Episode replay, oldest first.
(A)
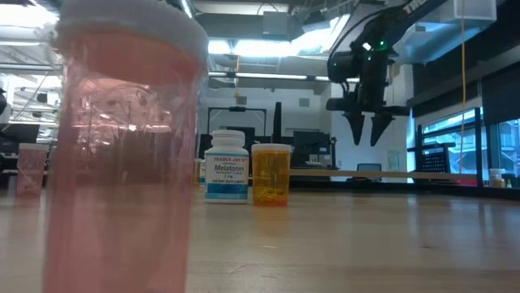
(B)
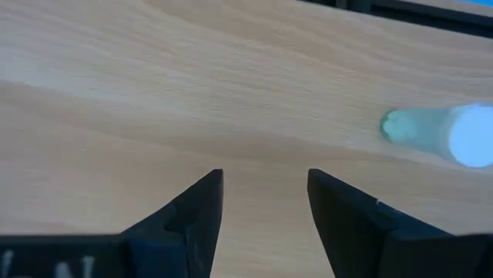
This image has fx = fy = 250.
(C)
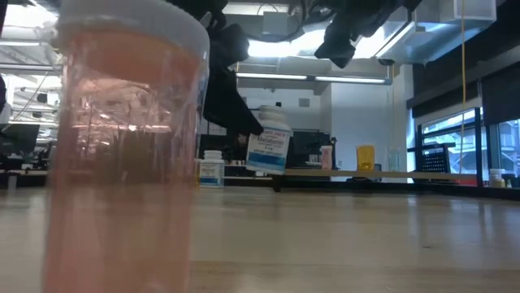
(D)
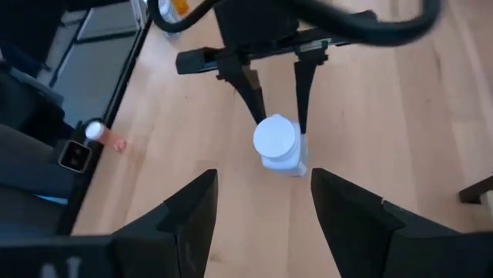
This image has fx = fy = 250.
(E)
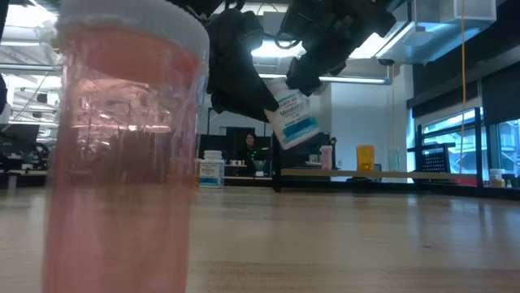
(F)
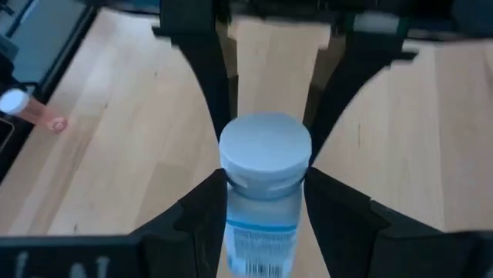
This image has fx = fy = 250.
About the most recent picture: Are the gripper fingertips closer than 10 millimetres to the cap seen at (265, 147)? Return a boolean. false
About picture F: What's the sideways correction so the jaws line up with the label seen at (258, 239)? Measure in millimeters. left: 5 millimetres
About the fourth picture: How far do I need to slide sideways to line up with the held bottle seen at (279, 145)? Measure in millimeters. right: 19 millimetres
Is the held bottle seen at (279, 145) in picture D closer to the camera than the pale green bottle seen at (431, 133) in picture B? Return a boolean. false
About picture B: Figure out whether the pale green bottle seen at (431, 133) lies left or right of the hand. right
